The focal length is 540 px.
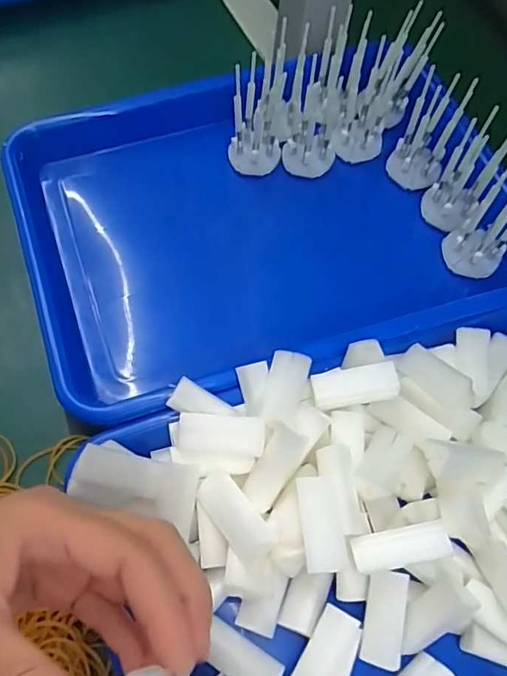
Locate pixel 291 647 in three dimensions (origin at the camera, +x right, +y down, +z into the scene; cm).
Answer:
(1.9, 15.9, 26.4)

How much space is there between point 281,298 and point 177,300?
0.250 feet

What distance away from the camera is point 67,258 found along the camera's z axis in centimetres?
38.1

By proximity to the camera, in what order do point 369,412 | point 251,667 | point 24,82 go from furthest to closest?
1. point 24,82
2. point 369,412
3. point 251,667

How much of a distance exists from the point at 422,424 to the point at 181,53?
44.2 centimetres

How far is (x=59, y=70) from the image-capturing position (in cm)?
52.1

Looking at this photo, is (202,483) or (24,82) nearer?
(202,483)

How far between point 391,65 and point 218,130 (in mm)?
133

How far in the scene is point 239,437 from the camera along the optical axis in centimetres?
27.5

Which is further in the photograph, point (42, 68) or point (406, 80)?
point (42, 68)

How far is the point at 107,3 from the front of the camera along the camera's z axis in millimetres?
542

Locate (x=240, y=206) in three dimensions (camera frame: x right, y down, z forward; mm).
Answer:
(-12, -97, 430)

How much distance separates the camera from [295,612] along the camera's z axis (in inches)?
10.68

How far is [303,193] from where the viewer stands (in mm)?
432

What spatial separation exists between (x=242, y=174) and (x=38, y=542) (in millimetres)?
323

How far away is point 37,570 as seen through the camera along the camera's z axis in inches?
7.99

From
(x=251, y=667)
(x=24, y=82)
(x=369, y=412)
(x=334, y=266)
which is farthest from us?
(x=24, y=82)

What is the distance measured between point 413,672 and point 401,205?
31.2 centimetres

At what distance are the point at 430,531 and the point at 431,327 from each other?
0.133 meters

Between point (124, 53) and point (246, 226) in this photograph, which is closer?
point (246, 226)

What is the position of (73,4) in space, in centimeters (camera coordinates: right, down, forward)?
(-17.3, -31.0, 53.8)

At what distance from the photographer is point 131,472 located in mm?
269

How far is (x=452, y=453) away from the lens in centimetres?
27.1
